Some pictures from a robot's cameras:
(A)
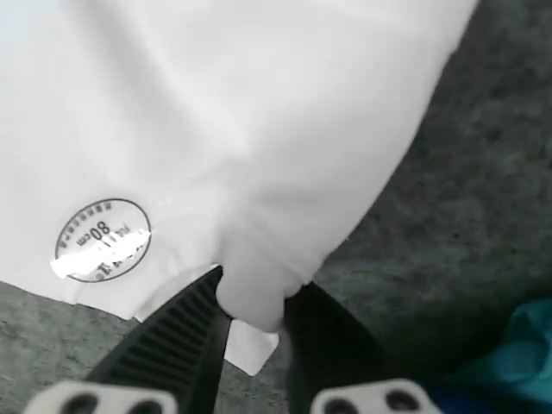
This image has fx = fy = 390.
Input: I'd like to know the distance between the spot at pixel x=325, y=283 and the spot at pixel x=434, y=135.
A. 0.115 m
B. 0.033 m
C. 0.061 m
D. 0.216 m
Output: C
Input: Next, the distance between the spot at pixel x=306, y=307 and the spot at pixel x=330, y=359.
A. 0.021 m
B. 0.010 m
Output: A
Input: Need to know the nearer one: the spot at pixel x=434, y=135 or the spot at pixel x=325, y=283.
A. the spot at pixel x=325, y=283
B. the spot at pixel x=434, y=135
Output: B
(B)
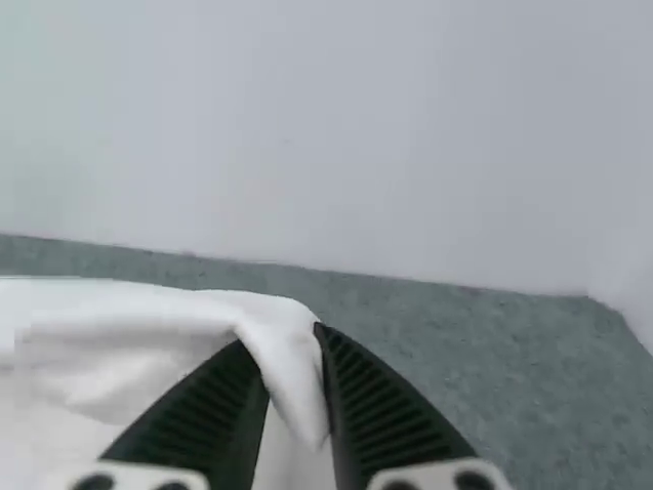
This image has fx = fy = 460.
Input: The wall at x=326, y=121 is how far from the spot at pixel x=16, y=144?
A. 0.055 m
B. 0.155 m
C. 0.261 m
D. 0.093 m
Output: C
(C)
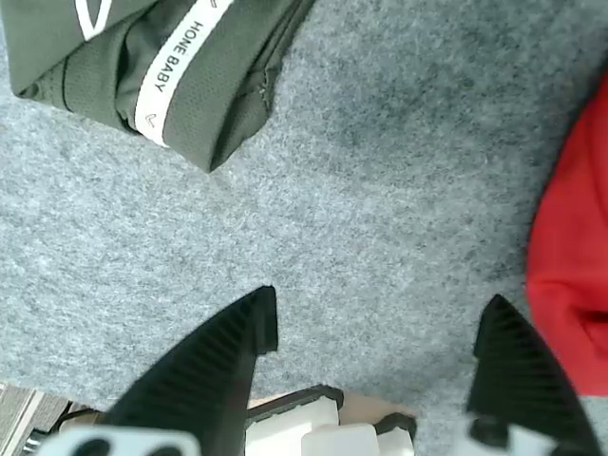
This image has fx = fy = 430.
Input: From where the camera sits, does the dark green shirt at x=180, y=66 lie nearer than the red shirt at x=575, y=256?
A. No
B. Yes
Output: B
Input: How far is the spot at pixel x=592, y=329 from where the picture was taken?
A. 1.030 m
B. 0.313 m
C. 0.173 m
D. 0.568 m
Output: C
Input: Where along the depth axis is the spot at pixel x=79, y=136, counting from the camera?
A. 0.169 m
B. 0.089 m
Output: A
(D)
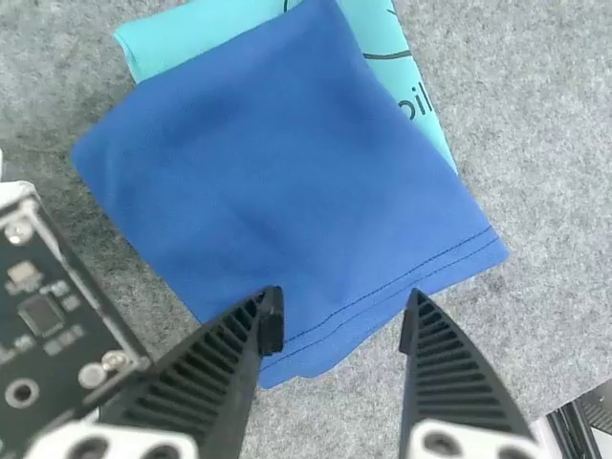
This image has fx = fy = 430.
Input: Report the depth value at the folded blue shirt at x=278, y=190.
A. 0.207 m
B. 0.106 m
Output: A
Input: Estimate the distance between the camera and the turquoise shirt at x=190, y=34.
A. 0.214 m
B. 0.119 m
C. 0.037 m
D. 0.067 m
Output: A
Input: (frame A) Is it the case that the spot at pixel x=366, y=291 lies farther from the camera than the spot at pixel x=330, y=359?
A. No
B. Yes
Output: B
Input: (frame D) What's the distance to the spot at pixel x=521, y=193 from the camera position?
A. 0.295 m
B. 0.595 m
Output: A
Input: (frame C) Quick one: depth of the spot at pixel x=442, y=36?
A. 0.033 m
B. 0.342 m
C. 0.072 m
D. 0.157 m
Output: D
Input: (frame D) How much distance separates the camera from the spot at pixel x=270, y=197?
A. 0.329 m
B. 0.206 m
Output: B
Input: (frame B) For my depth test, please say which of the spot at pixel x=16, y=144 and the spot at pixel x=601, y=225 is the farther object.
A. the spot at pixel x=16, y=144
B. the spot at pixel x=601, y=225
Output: B
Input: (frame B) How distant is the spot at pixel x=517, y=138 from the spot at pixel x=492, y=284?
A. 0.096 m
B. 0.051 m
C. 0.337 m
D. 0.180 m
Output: D
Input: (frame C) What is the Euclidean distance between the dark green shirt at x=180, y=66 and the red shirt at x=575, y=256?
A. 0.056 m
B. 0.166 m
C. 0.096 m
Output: B
